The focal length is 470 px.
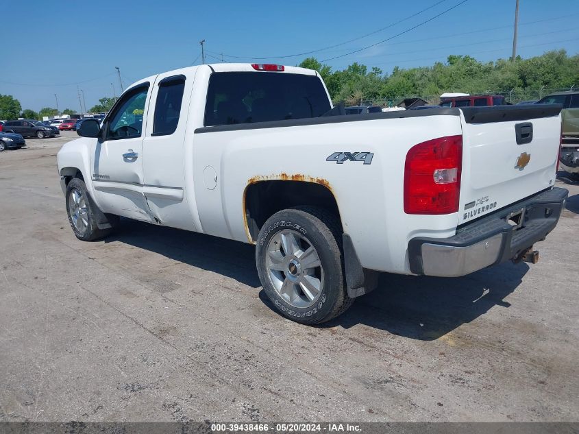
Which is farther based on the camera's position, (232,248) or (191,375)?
(232,248)

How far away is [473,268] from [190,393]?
191cm

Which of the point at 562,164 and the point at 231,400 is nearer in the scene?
the point at 231,400

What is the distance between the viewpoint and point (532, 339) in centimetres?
336

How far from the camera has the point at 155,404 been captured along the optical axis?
2816 mm

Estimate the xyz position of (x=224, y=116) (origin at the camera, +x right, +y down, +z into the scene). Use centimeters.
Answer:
(-63, -98, 455)

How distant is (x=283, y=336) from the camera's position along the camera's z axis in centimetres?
358

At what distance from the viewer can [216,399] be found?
9.30ft

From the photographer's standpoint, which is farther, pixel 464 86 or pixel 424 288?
pixel 464 86

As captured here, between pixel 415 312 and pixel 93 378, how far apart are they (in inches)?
97.9

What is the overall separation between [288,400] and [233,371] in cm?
50

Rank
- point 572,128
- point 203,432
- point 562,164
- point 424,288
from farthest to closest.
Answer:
point 572,128, point 562,164, point 424,288, point 203,432

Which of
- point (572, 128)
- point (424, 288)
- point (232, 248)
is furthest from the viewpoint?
point (572, 128)

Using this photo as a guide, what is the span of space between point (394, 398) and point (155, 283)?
2.88m

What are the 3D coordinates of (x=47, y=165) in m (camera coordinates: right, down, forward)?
(-9.75, -2.07, 18.92)

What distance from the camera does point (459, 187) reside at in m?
2.83

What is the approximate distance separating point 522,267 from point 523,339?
1.66 metres

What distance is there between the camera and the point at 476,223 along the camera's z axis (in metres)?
3.12

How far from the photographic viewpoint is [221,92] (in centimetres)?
458

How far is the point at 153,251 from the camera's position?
237 inches

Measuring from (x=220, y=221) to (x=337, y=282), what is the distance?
4.45 feet

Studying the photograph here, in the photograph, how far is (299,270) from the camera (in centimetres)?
365

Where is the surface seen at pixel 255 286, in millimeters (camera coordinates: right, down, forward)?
(-329, 684, 4598)
